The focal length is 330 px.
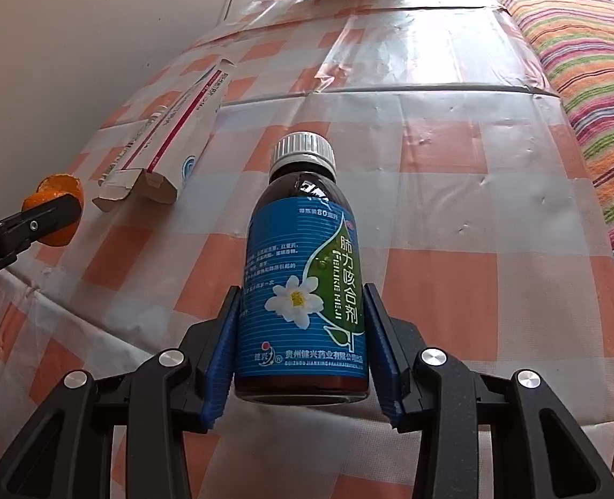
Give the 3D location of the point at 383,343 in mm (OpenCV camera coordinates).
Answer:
(21, 26, 88)

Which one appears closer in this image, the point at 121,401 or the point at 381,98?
the point at 121,401

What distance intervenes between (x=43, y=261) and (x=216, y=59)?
0.365 m

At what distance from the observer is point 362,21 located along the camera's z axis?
364mm

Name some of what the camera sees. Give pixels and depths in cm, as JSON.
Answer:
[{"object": "brown syrup bottle", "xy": [304, 282], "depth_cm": 9.7}, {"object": "orange peel", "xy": [58, 188], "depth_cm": 16.8}]

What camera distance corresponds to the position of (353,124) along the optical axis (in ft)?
0.769

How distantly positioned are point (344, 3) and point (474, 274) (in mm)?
513

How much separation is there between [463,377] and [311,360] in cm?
4.0

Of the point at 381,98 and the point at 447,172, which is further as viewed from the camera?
the point at 381,98

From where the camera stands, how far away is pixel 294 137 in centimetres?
14.0

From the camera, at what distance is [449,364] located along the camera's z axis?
7.5cm

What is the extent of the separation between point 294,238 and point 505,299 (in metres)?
0.104

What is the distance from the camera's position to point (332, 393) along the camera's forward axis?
8.6 centimetres

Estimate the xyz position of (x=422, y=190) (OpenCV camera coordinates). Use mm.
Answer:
(68, -34, 182)

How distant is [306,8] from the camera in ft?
1.521

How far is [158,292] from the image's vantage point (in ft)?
0.629

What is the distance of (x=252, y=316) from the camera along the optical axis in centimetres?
9.6

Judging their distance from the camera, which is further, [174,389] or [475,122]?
[475,122]
